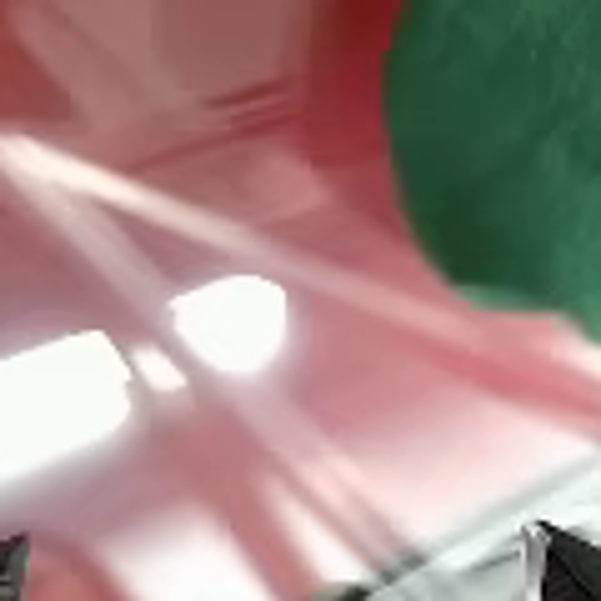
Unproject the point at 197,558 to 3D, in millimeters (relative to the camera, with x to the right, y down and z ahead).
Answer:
(-23, 57, 261)

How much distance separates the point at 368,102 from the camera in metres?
0.221

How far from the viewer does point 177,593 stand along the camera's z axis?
26.3 cm

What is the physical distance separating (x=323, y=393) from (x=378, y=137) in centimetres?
5.9

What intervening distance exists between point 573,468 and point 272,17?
0.611 ft

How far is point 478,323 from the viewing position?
277 millimetres

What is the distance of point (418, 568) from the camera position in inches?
12.49

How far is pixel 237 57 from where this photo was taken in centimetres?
19.9

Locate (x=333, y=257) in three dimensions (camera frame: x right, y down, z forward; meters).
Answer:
(0.006, -0.008, 0.236)

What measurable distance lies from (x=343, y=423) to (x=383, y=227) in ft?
0.162

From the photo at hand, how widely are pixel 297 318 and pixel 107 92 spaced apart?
0.069 m

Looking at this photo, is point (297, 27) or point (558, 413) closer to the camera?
point (297, 27)

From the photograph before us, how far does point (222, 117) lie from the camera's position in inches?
8.00

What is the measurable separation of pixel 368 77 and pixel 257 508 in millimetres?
99

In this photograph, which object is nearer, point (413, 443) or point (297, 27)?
point (297, 27)

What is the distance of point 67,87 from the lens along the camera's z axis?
183 mm

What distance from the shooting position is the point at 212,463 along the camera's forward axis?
24.7cm

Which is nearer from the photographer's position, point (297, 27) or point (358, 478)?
point (297, 27)

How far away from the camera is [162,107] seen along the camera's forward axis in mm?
195

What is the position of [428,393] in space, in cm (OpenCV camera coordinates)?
(3.0, 2.2, 27.9)

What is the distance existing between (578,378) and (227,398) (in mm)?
116
